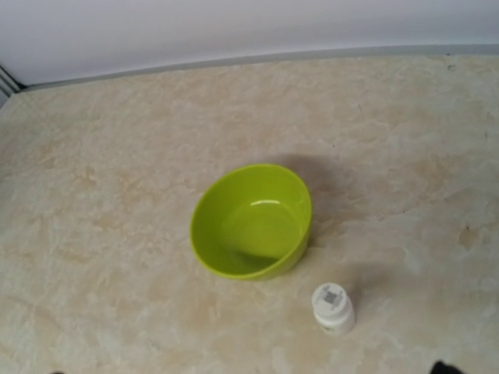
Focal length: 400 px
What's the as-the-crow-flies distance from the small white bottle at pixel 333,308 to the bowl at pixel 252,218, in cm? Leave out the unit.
13.9

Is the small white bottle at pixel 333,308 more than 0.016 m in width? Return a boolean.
true

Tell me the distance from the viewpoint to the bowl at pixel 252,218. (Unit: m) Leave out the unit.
0.386

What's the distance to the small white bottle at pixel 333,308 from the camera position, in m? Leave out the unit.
0.272

